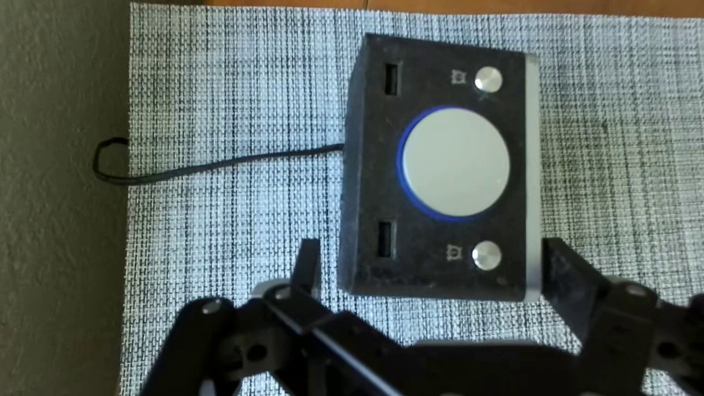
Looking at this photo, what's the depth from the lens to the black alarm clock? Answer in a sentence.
The black alarm clock sits about 142 mm away.

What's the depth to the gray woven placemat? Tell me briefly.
Approximately 236 mm.

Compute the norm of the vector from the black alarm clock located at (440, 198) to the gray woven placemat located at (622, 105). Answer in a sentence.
I get 167 mm.

